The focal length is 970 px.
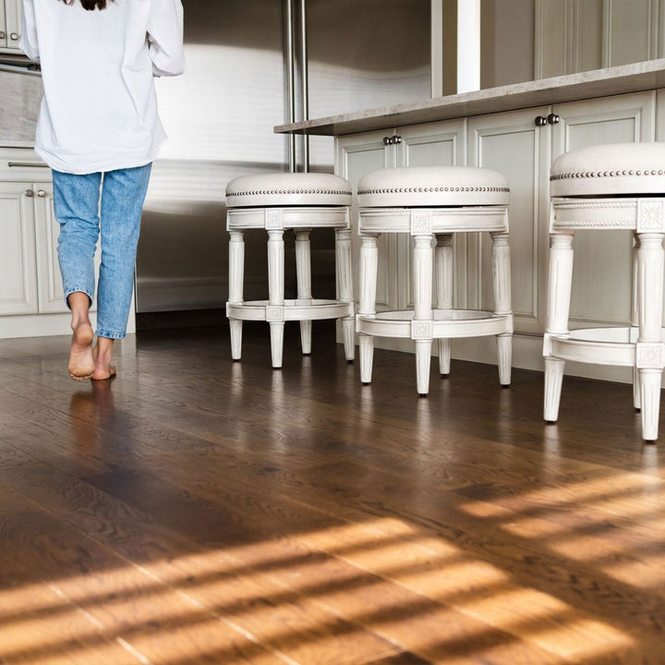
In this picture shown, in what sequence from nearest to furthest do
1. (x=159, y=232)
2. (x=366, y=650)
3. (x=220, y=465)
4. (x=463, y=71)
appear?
(x=366, y=650), (x=220, y=465), (x=463, y=71), (x=159, y=232)

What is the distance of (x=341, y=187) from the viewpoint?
307 cm

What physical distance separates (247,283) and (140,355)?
1403 millimetres

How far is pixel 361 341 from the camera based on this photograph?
8.70 ft

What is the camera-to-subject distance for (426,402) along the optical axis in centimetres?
236

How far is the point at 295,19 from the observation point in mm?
4812

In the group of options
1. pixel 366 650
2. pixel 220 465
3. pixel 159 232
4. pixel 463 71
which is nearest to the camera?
pixel 366 650

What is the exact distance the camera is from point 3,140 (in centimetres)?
403

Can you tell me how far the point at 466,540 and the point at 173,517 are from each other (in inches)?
16.8

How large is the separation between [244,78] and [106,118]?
6.92ft

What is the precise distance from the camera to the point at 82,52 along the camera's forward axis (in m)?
2.73

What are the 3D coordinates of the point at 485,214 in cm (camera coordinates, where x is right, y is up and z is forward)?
(40, 30, 250)

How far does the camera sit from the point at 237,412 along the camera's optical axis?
7.35 ft

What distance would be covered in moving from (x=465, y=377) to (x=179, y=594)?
179 cm

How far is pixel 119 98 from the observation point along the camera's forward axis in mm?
2752

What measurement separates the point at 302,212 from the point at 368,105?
2.16m

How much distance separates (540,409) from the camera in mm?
2234

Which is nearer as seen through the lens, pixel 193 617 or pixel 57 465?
pixel 193 617

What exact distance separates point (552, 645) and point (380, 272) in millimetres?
2592

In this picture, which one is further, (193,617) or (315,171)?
(315,171)

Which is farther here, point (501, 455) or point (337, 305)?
point (337, 305)

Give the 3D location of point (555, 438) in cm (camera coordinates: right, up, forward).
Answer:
(44, -21, 191)

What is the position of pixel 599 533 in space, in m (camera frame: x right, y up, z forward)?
(0.36, -0.27, 1.30)
